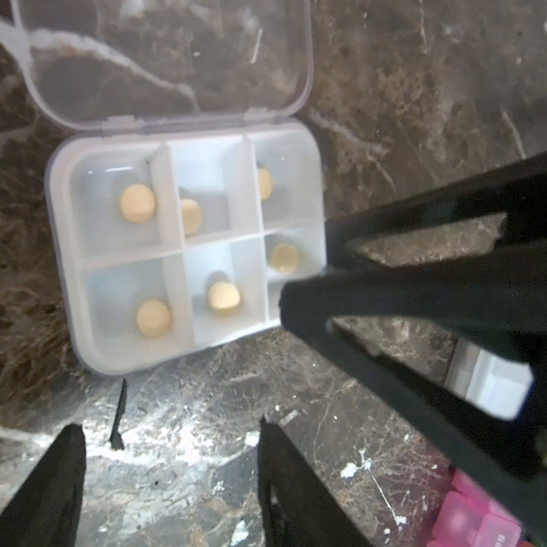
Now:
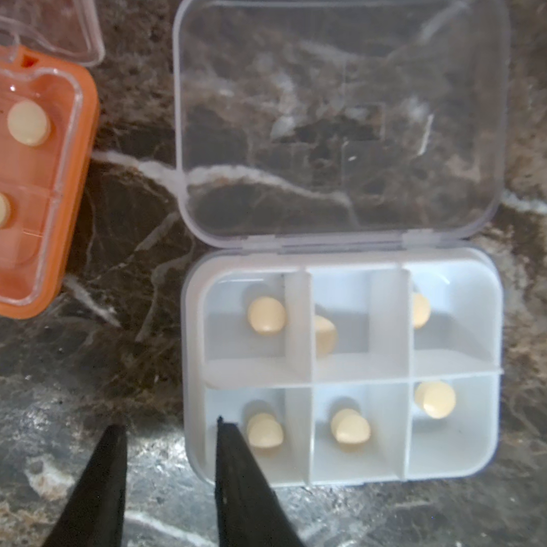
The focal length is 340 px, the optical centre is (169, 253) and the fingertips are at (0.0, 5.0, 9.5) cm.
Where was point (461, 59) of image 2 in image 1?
out of view
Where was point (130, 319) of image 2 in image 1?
out of view
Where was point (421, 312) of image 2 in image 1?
[265, 186]
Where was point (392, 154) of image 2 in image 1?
[230, 57]
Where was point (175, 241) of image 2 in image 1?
[15, 109]
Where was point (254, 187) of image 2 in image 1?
[103, 64]
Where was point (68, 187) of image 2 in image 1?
out of view
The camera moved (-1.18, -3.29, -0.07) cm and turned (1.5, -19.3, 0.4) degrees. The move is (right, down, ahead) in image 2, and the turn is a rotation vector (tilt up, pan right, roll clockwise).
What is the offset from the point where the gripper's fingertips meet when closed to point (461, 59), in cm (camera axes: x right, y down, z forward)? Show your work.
Same point in image 1: out of view, so can't triangulate
Depth by eye ≈ 10.9 cm
Right of the camera ≈ 9.4 cm
Down from the camera ≈ -5.8 cm
From the fingertips = (right, down, depth) - fingertips = (9.4, -5.8, 10.9) - (0.0, 5.0, 9.5) = (9.4, -10.8, 1.4) cm
Would closing now pinch that exact spot? no
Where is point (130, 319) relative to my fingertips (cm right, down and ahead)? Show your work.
Same point in image 1: out of view, so can't triangulate
Depth by eye ≈ 11.2 cm
Right of the camera = (x - centre x) · depth / focal length = (130 - 169) · 11.2 / 340 = -1.3 cm
Down from the camera = (y - centre y) · depth / focal length = (319 - 253) · 11.2 / 340 = 2.2 cm
From the fingertips = (right, down, depth) - fingertips = (-1.3, 2.2, 11.2) - (0.0, 5.0, 9.5) = (-1.3, -2.8, 1.7) cm
Would closing now pinch that exact spot? no
